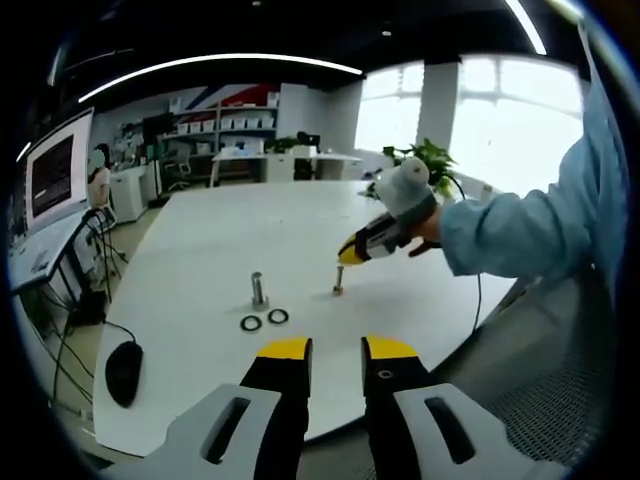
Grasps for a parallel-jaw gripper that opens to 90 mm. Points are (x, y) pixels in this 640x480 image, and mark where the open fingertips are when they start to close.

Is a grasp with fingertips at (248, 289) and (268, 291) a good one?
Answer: Yes

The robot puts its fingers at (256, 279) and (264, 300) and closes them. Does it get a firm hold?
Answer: Yes

